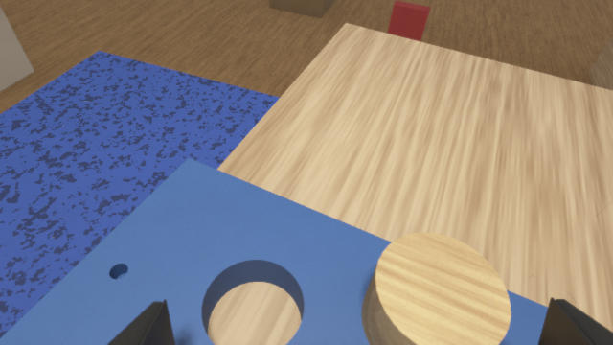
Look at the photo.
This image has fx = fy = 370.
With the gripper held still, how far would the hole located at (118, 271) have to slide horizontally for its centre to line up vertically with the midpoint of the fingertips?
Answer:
~9.7 cm
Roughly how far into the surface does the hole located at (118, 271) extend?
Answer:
~0.8 cm
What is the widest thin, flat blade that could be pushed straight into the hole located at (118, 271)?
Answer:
~0.7 cm
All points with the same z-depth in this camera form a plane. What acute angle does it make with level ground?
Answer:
~44°
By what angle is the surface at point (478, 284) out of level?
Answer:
~0°
